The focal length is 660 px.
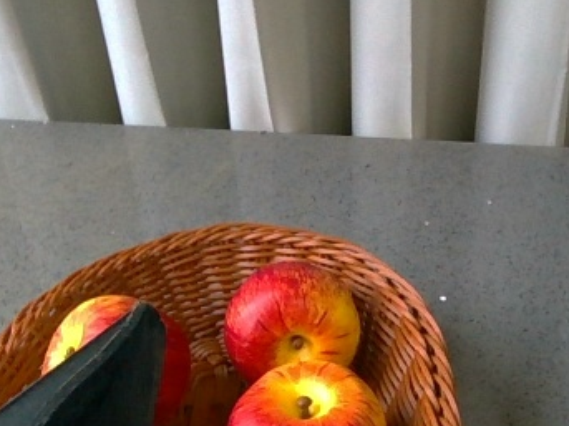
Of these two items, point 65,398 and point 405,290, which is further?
point 405,290

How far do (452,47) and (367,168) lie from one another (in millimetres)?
152

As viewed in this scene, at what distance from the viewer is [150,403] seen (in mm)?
99

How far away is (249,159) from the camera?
66.9cm

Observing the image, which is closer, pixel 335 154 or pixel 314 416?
pixel 314 416

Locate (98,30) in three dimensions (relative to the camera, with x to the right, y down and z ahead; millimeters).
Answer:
(-197, -196, 730)

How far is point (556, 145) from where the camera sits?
0.648m

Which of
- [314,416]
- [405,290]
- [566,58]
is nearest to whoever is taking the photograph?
[314,416]

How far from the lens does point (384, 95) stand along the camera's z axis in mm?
657

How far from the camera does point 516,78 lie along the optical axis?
2.017ft

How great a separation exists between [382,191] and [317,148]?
0.353 ft

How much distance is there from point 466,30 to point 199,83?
291mm

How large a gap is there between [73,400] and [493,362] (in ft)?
1.249

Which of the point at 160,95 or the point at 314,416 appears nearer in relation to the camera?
the point at 314,416

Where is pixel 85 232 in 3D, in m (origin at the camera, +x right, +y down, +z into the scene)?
(-0.165, 0.016, 0.580)

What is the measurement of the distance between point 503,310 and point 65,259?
0.342 metres

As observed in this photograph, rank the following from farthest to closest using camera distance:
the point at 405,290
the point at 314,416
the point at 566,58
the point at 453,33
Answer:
1. the point at 453,33
2. the point at 566,58
3. the point at 405,290
4. the point at 314,416

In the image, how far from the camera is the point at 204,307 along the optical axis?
43.8 centimetres

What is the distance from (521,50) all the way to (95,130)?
17.98 inches

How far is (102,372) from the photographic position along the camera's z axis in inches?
3.36

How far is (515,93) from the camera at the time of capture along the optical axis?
0.624m

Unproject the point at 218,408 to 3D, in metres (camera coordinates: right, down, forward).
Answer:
(-0.036, 0.110, 0.385)

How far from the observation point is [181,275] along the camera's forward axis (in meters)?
0.432
